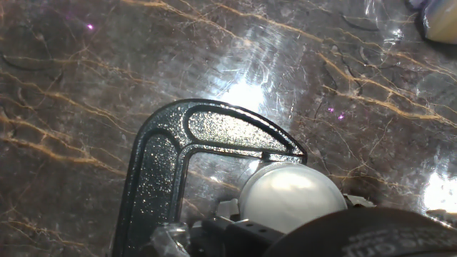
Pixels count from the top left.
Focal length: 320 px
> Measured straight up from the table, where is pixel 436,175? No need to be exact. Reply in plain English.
Its height is 0 cm.
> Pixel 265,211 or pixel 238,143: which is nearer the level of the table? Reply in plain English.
Pixel 238,143 is lower.
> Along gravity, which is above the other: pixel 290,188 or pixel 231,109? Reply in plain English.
It's pixel 290,188.
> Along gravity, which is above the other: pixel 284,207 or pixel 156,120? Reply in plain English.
It's pixel 284,207.
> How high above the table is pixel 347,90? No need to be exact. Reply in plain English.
Its height is 0 cm.
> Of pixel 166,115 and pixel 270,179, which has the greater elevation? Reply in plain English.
Pixel 270,179 is higher.
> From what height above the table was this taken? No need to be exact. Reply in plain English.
It's 28 cm up.
